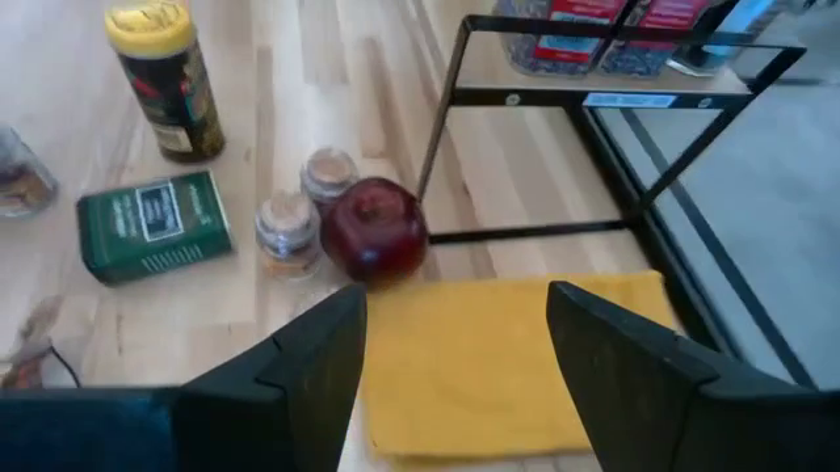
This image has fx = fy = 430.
If this image had been mistakenly mirrored left-to-right, on which side of the yellow-lidded jar would the red apple appear, left or right?
a) left
b) right
a

Which vertical line of a 3x3 composition grid lies farther from the yellow-lidded jar: left or right?
a) left
b) right
b

Gust hitting the green tin at pixel <155, 226> on its outward-facing side: would it move right or left in the photo?
a) right
b) left
a

Cropping in from just one edge, from which edge, bottom or top, would the red apple survive longer than the yellow-lidded jar?
a) bottom
b) top
b

